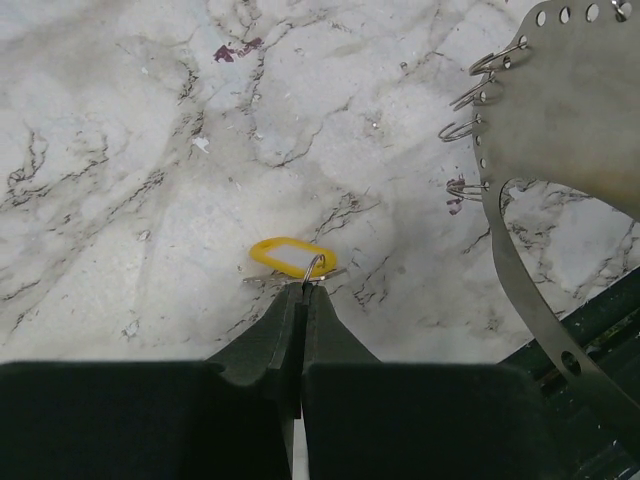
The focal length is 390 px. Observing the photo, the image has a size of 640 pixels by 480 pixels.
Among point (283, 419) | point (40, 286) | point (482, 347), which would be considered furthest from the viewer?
point (482, 347)

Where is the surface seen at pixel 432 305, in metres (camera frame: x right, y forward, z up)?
(0.056, 0.202, -0.031)

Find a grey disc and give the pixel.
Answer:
[570, 110]

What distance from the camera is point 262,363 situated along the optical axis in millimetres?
78

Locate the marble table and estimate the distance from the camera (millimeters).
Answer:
(120,150), 185 millimeters

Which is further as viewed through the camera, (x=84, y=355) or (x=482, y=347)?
(x=482, y=347)

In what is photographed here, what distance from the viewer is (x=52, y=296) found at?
180mm

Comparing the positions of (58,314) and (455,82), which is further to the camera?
(455,82)

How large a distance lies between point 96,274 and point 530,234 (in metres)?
0.221

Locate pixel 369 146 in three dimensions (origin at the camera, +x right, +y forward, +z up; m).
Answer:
(0.024, 0.200, 0.050)

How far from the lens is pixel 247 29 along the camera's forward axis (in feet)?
0.638

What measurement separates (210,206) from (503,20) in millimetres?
186

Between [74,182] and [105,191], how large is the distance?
15 mm

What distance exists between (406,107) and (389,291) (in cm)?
9.6

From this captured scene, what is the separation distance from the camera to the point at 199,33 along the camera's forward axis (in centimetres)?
19.1

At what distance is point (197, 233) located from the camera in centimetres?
18.9

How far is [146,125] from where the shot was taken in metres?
0.187

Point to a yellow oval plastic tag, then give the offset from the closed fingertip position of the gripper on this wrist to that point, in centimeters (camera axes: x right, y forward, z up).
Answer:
(290, 256), offset (-0.9, 3.6, 1.3)

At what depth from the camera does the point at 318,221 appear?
196 millimetres

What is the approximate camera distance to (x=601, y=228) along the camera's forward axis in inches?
8.49

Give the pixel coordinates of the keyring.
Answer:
(310,269)
